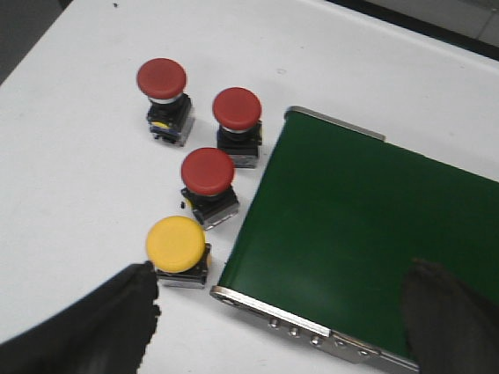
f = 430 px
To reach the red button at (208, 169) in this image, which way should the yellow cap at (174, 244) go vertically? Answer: up
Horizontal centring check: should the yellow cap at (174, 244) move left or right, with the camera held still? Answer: right
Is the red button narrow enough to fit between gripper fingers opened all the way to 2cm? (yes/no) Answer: no
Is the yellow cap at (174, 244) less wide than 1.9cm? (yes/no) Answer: no
